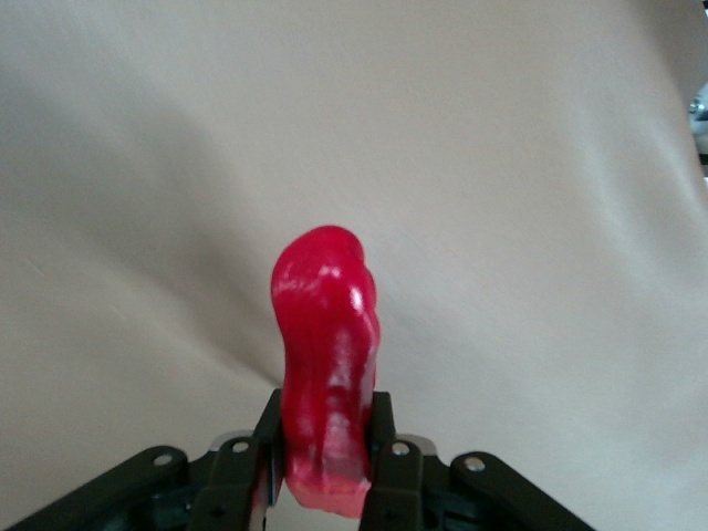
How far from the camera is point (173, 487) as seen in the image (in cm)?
10.6

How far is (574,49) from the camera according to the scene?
0.832 feet

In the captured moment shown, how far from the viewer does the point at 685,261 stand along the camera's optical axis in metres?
0.319

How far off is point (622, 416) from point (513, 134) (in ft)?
0.845

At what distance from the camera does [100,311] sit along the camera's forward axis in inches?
8.75

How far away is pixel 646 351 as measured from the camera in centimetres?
34.0

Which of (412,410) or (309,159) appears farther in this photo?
(412,410)

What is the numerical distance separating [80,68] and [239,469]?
191mm

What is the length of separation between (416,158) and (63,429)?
248 mm

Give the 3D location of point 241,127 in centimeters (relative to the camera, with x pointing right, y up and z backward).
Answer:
(-5.9, 7.2, -21.7)

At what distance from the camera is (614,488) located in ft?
1.234

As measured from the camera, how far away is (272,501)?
0.131 metres

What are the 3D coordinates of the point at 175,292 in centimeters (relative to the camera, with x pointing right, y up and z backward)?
(-9.8, -1.2, -23.0)

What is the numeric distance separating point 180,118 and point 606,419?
1.243 feet

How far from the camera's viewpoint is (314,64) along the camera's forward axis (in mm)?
219

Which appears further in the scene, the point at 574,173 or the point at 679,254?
the point at 679,254

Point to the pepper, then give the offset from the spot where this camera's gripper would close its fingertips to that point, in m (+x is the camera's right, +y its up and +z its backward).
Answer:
(324, 354), offset (0.001, 0.039, 0.048)

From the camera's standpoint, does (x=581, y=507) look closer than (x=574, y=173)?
No
